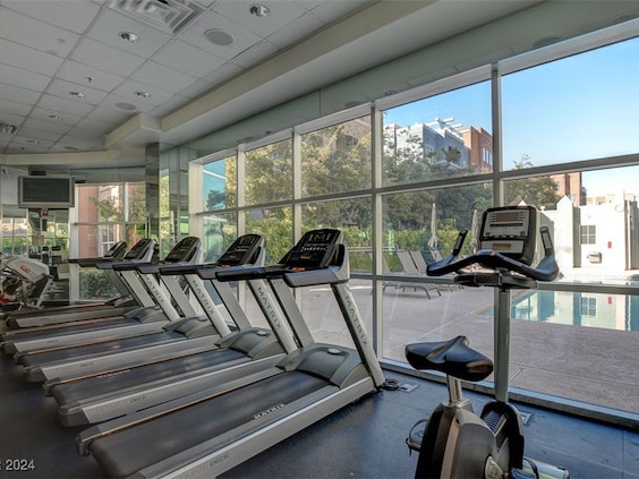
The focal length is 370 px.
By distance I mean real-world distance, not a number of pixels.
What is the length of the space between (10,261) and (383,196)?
6151mm

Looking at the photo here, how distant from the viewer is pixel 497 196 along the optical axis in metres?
3.05

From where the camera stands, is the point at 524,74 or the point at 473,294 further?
the point at 473,294

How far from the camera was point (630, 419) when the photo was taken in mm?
2426

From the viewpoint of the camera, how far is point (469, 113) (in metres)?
3.38

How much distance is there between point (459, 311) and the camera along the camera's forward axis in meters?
3.80

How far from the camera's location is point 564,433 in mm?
2411

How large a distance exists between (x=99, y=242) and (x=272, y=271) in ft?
25.1

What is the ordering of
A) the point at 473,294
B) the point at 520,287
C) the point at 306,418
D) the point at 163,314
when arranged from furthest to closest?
the point at 163,314, the point at 473,294, the point at 306,418, the point at 520,287

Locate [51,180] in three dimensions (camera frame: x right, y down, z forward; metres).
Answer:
(-5.63, -1.24, 8.01)

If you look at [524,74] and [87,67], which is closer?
[524,74]

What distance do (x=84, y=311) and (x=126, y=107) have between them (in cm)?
318

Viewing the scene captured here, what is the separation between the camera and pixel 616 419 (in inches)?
97.5

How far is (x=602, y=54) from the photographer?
2.74 metres

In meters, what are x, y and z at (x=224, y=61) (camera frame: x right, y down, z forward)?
(-1.06, -2.00, 4.19)

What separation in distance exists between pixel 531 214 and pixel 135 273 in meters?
5.60

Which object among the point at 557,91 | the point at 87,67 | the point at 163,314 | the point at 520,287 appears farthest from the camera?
the point at 163,314

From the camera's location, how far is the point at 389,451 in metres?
2.26

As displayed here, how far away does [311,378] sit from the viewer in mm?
2913

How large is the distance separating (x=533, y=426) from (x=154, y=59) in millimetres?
4946

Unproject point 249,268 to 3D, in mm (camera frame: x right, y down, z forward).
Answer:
(-567, 242, 3047)

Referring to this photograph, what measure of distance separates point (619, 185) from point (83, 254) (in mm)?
10006

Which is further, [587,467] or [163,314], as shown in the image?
[163,314]
